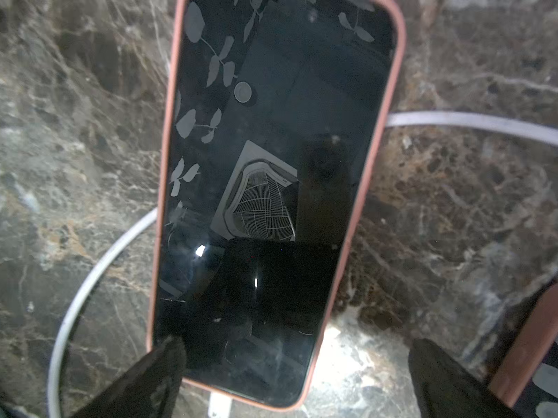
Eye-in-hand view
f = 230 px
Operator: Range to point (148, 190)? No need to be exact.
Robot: About 11 centimeters.
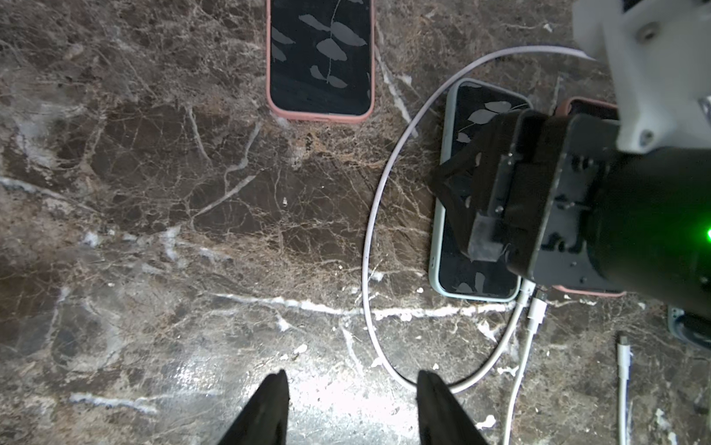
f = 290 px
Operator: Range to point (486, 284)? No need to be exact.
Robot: About 22 centimeters.
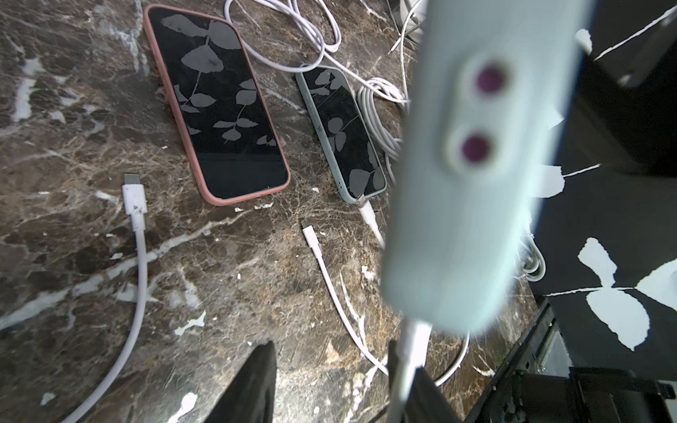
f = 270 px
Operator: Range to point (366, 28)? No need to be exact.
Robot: About 42 centimeters.
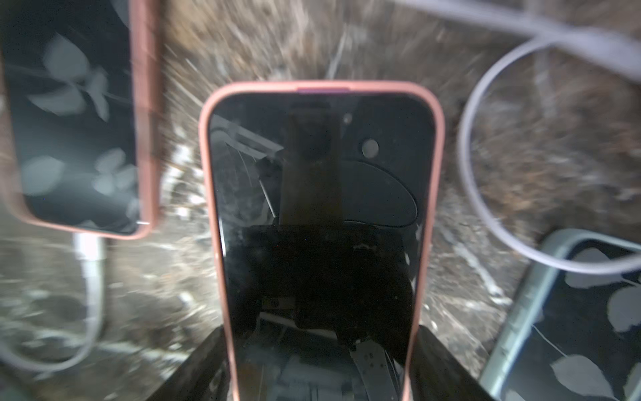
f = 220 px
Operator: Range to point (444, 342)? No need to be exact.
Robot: About 13 centimeters.
